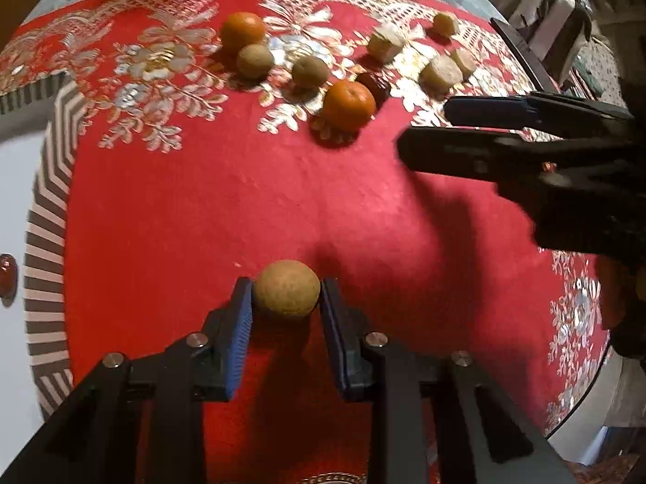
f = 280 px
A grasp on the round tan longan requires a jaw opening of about 3 cm.
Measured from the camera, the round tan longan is 10 cm away.
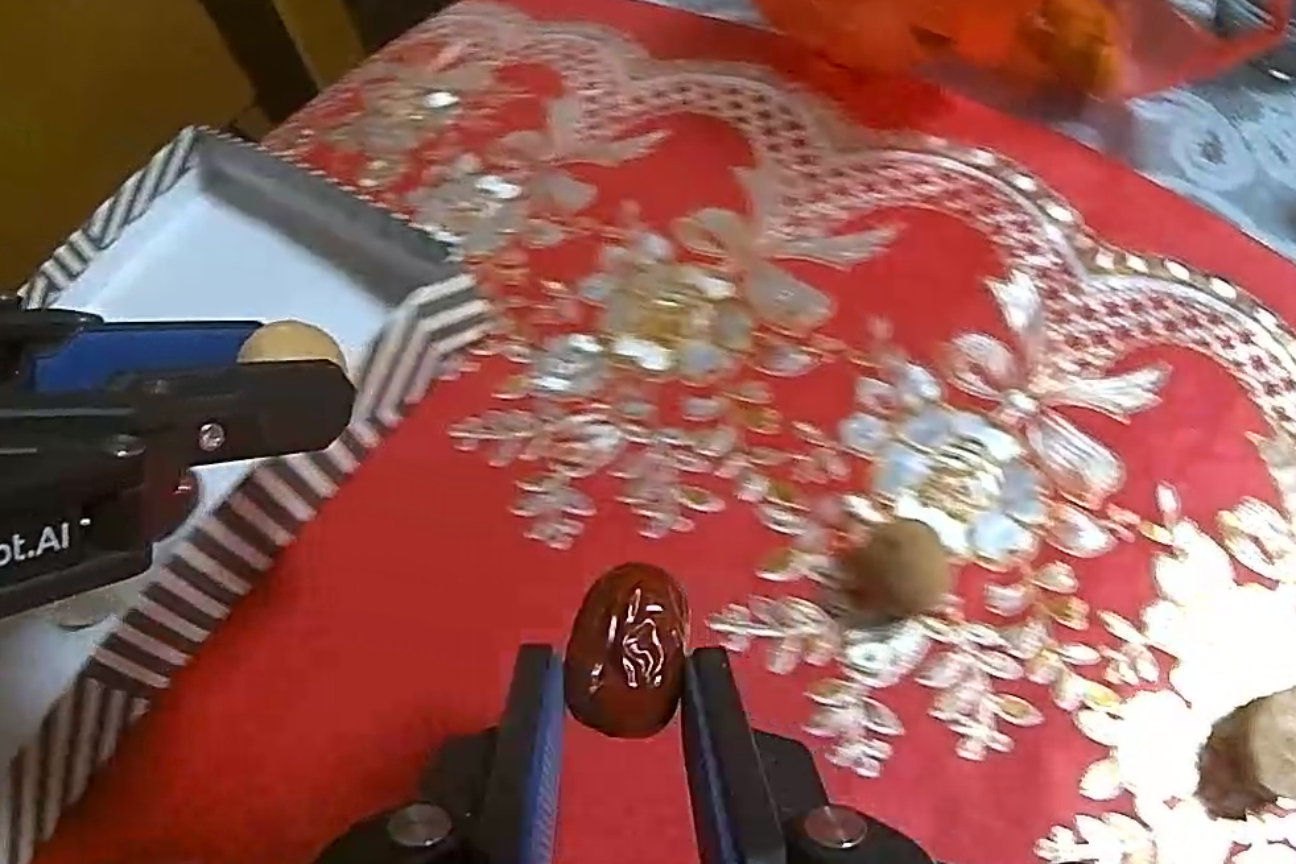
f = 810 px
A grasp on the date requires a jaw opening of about 2 cm.
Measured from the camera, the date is 11 cm away.
